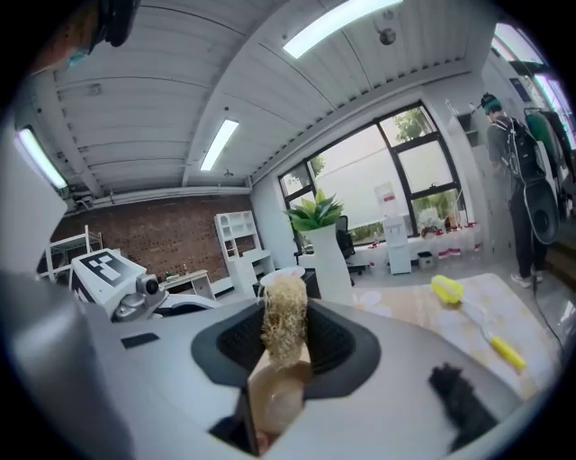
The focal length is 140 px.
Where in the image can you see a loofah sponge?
[285, 325]

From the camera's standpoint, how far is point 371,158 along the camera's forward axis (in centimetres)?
207.3

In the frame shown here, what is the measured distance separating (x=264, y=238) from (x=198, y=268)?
1.95 m

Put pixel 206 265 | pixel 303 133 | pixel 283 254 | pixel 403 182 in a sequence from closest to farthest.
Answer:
1. pixel 403 182
2. pixel 303 133
3. pixel 206 265
4. pixel 283 254

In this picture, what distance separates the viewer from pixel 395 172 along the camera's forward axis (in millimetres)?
1857

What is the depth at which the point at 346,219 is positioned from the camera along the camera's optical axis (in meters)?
2.19

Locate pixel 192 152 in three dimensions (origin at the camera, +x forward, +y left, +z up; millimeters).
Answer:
(1712, 1596, 1287)

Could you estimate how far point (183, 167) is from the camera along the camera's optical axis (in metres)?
2.20

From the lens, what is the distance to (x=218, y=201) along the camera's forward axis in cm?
337.3

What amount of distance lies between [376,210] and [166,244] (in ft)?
14.11

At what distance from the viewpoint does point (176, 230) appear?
2523 mm

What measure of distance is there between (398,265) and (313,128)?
9.214 feet

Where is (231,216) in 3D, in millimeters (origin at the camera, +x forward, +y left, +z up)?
(3361, 1552, 413)

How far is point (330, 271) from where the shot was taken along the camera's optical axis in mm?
320

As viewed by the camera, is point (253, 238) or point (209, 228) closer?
point (209, 228)

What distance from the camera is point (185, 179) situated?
2.33 metres

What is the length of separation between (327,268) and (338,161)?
280.2 cm

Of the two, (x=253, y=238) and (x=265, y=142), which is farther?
(x=253, y=238)
